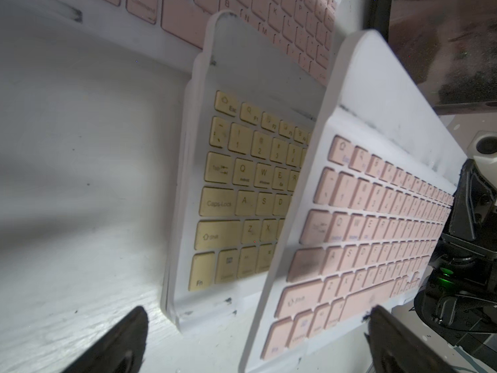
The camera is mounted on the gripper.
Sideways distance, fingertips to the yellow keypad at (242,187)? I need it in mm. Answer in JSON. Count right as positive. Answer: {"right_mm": -9}
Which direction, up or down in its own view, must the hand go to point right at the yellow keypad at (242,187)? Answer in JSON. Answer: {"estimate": "up"}
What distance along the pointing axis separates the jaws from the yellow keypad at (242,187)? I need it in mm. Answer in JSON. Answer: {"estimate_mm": 57}
